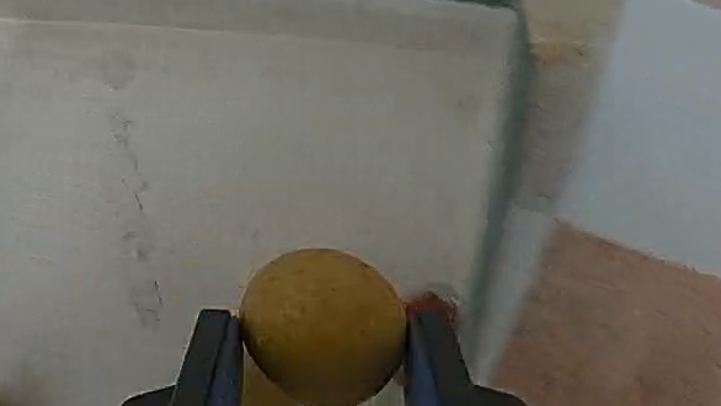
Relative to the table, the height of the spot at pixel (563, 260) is 0.0 cm.
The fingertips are 5.3 cm off the table.
